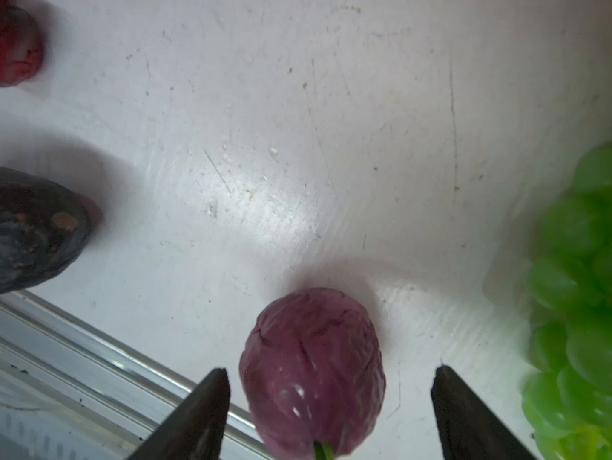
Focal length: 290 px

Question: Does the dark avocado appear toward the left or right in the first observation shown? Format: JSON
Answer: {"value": "left"}

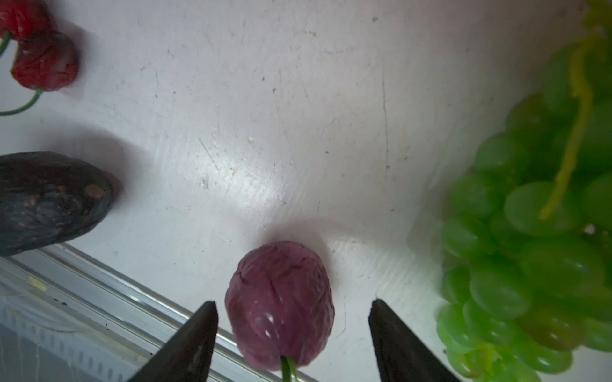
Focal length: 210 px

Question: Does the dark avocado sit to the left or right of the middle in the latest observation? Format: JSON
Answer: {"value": "left"}

